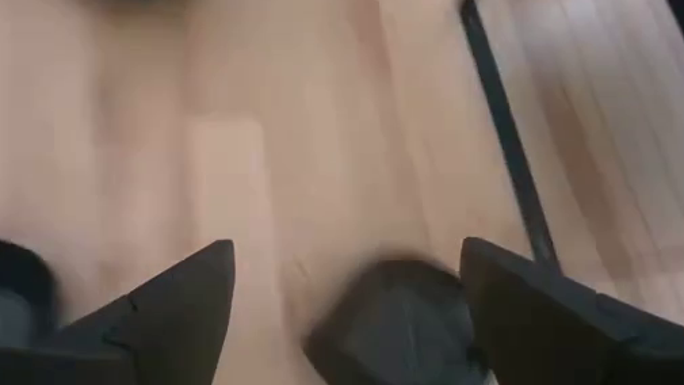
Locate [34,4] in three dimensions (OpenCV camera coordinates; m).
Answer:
(-0.183, -0.112, 0.244)

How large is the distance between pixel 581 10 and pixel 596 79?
0.065 m

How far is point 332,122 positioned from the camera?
27.4cm

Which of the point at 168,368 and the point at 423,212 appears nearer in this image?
the point at 168,368

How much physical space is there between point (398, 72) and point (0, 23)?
0.801 ft

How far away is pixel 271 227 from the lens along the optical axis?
0.244m

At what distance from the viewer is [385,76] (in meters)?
0.295

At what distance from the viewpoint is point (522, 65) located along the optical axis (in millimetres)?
330

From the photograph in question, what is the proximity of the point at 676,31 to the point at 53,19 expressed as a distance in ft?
1.568

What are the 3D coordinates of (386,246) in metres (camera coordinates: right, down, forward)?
(0.025, 0.031, 0.259)

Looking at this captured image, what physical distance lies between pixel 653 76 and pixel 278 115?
306 mm

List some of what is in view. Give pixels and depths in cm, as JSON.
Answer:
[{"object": "plate", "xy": [402, 334], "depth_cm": 22.3}]

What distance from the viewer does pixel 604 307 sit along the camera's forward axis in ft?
0.243

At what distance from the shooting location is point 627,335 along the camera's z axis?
65mm

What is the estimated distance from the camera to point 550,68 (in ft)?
1.103

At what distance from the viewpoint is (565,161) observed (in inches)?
12.31

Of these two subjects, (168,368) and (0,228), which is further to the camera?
(0,228)

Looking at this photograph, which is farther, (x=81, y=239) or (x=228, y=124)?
(x=228, y=124)
